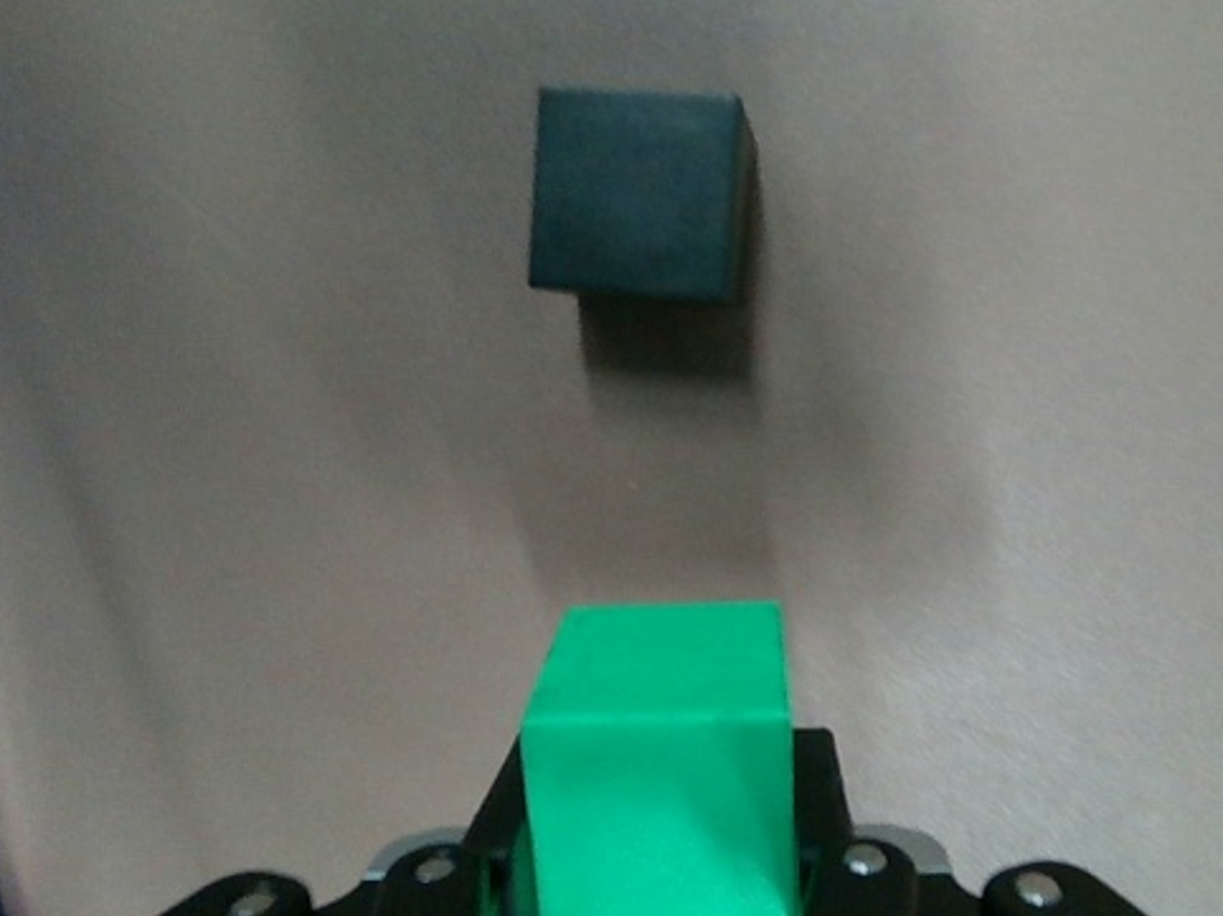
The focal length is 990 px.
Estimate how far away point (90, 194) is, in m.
0.212
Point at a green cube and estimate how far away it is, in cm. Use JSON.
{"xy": [658, 747], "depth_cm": 12.3}
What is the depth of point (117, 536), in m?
0.217
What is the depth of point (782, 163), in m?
0.199
